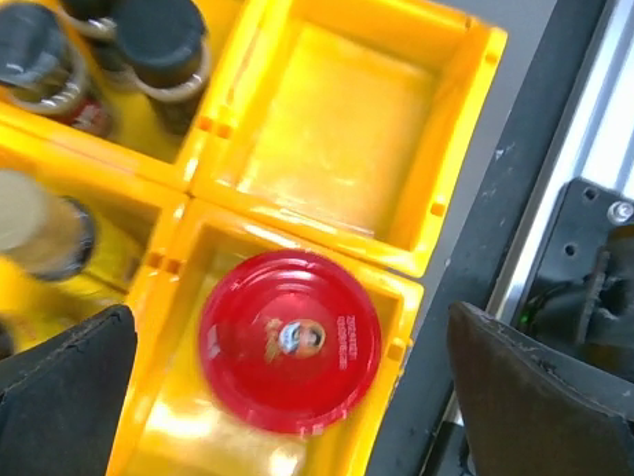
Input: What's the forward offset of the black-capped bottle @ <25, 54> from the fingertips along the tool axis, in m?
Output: roughly 0.128 m
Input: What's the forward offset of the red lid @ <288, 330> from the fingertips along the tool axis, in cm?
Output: roughly 1.7 cm
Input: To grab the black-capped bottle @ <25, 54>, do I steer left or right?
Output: left
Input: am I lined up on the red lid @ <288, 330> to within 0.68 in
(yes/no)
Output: no
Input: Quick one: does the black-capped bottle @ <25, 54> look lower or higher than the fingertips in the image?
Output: higher
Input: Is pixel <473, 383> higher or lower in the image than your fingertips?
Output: lower
